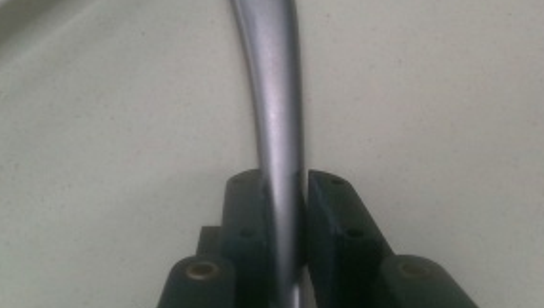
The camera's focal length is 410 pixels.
point column 58, row 166 range from camera	107mm.
point column 499, row 272 camera depth	117mm.
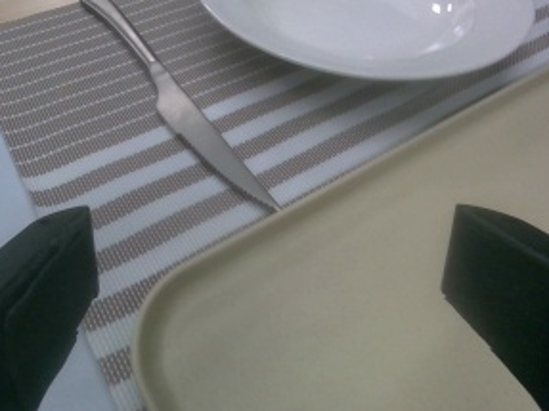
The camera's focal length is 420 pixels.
point column 186, row 62 range from camera	257mm.
point column 402, row 186 camera depth	209mm.
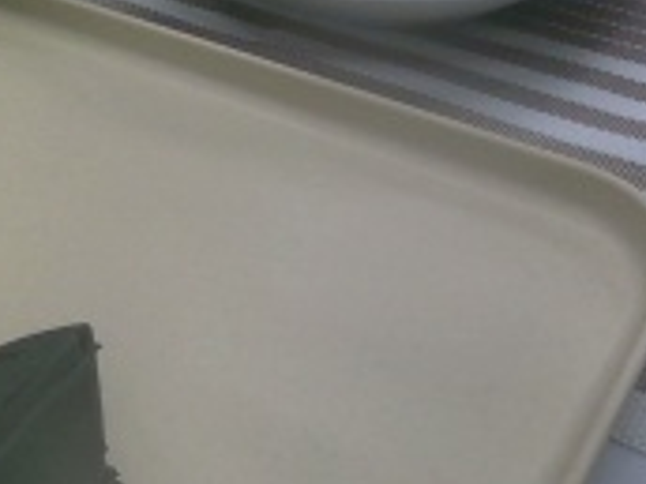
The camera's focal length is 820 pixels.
point column 268, row 388 range from camera	165mm.
point column 272, row 470 camera depth	151mm.
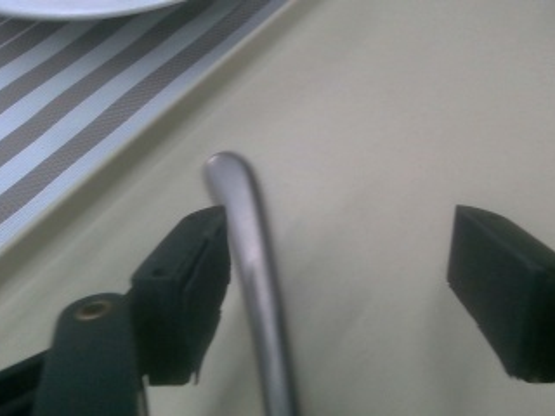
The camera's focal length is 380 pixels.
point column 9, row 279 range from camera	133mm.
point column 222, row 377 camera depth	122mm.
